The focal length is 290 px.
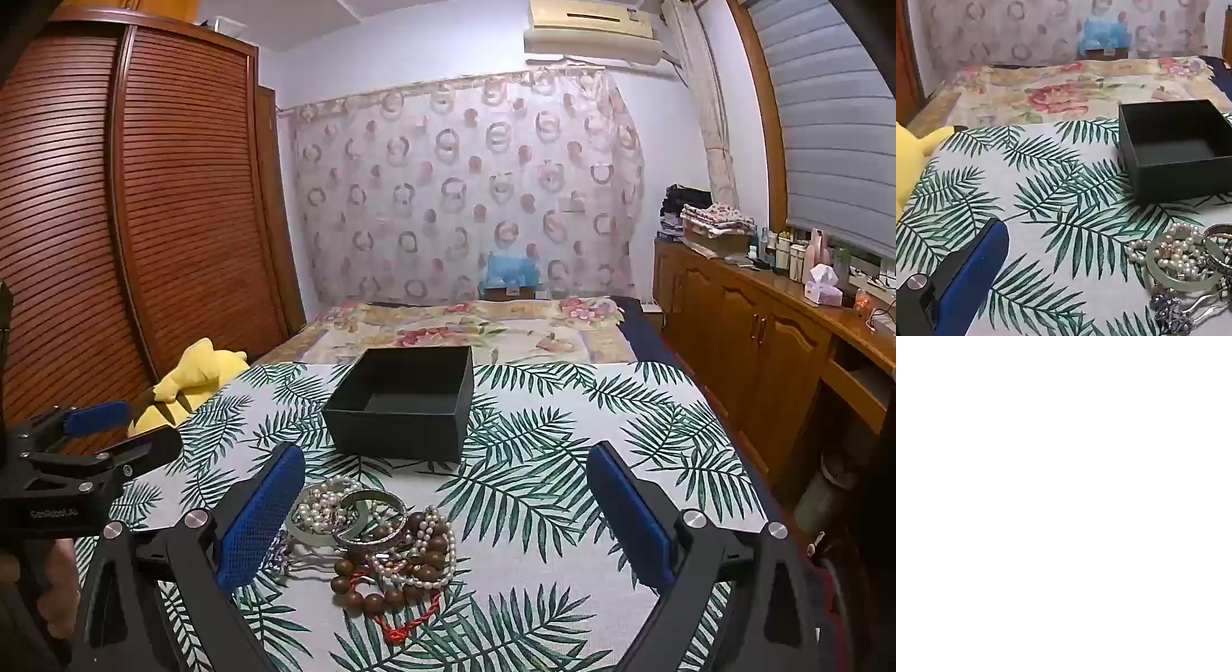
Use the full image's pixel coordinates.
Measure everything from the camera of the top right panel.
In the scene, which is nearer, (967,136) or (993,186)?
(993,186)

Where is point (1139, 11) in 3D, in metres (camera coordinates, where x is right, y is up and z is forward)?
(0.518, 1.150, 1.888)

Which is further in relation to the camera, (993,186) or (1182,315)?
(993,186)

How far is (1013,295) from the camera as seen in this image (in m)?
0.244

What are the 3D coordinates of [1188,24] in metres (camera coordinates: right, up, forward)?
(0.915, 1.089, 1.882)

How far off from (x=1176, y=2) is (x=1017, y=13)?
1.186 metres

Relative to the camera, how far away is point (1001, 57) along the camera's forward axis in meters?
2.111

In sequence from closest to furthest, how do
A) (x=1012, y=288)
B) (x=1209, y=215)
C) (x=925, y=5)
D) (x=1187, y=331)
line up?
(x=1187, y=331) < (x=1012, y=288) < (x=1209, y=215) < (x=925, y=5)

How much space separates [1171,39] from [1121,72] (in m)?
0.954

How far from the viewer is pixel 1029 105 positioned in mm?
1176

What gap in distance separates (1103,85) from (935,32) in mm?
1562

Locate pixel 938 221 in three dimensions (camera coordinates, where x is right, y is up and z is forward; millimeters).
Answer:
(-150, -64, 322)

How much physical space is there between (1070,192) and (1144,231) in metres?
0.098

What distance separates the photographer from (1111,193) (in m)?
0.327

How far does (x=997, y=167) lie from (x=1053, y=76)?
43.27 inches

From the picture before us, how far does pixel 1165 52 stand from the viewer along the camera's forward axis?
6.655 feet

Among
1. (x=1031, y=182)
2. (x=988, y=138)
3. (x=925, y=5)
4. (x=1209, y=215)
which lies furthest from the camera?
(x=925, y=5)

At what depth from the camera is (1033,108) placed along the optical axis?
114.5cm

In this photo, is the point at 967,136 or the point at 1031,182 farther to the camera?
the point at 967,136

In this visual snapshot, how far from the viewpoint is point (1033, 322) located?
22.2 cm

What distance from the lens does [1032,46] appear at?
206.4cm

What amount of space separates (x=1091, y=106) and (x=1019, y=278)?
933mm

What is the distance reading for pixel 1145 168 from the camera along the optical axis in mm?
271
